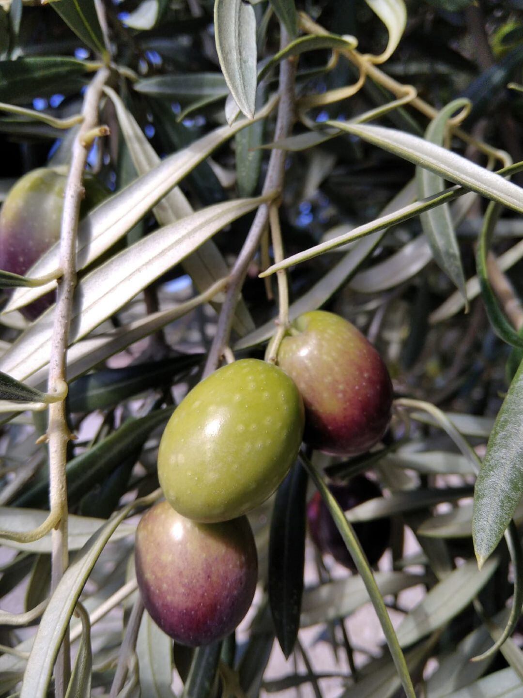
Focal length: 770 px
how far the olive fruit cluster at 250,468 from the narrow green leaf at 130,206
In cm, please. 4.5
The length of the olive fruit cluster at 250,468 is what, in cm? 4.9
What's the grasp width for the partially ripe olive at 230,441, in cm? 1.7
